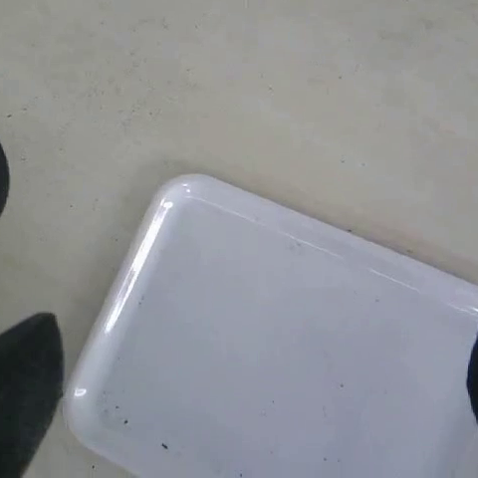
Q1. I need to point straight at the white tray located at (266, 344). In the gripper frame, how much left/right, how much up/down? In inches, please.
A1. Left 0.1 inches, down 4.6 inches

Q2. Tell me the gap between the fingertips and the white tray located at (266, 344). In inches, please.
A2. Around 8.1 inches

